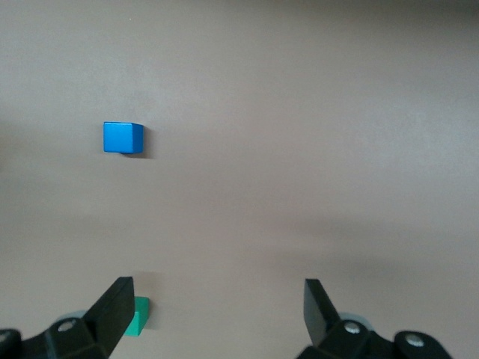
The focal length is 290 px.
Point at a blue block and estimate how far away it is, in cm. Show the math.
Position in the image: (122, 136)
Endpoints: (103, 137), (143, 137)
Span in the image = 143 - 103 = 40 px
Physical span: about 6.4 cm
Depth = focal length * physical span / span in the image = 290 * 6.4 / 40 = 46.4 cm
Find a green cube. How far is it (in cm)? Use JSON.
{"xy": [142, 302], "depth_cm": 54.6}
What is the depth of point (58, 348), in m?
0.095
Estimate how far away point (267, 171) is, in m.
0.531
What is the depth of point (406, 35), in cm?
50.0
